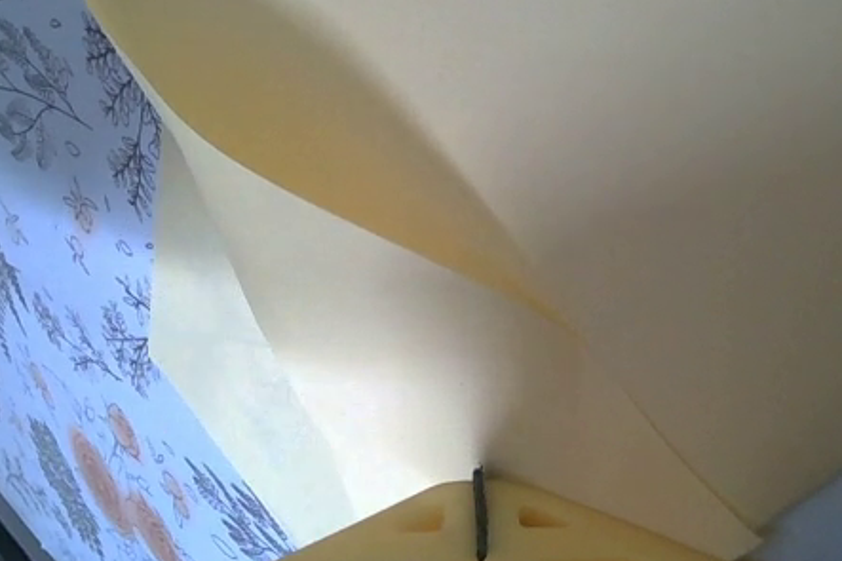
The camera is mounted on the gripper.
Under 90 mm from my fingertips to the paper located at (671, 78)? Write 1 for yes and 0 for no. 1
